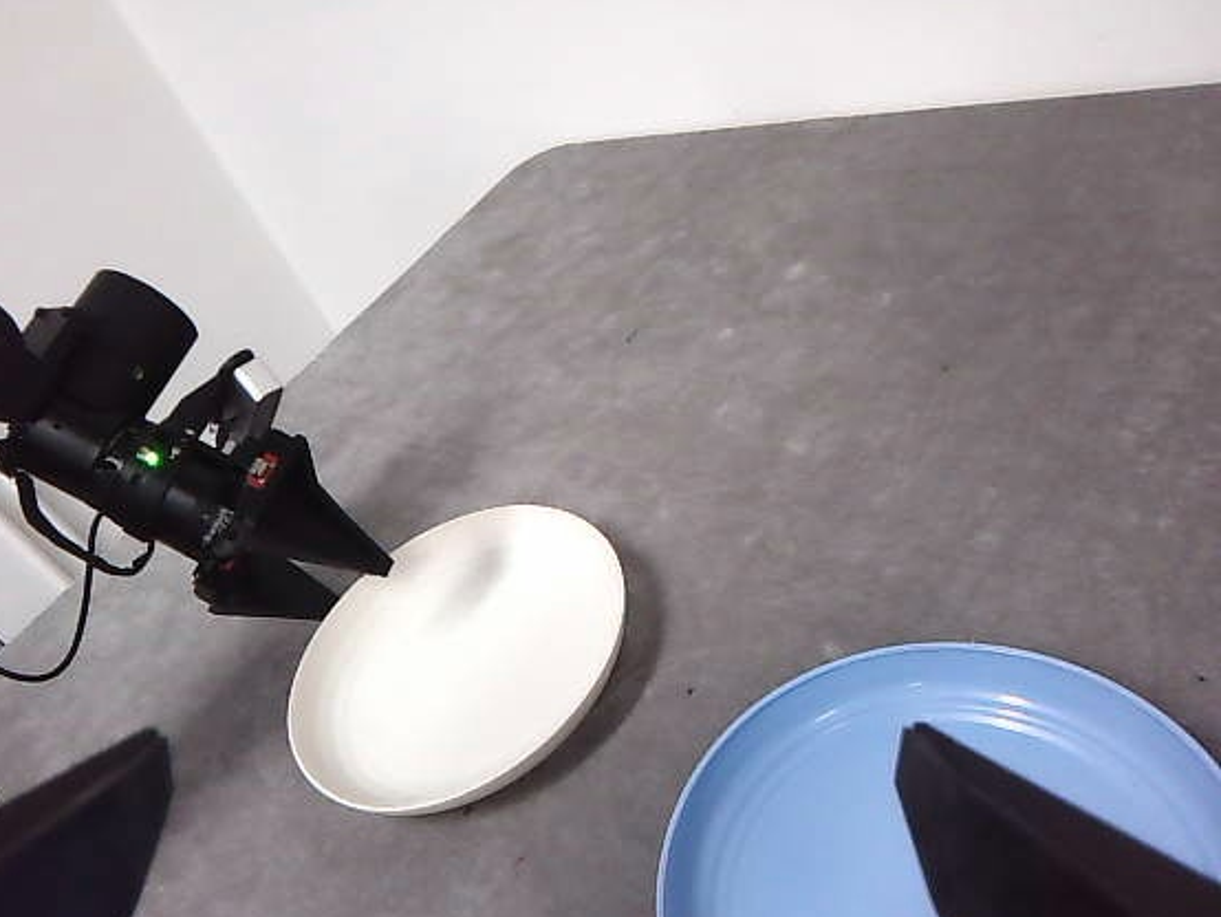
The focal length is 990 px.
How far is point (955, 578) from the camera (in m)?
0.456
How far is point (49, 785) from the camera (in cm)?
10.4
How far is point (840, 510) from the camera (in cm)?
51.4
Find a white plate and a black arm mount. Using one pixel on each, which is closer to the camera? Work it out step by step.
White plate: pixel (450, 671), depth ≈ 54.8 cm
Black arm mount: pixel (214, 483), depth ≈ 48.7 cm
Depths: 48.7 < 54.8
Answer: black arm mount
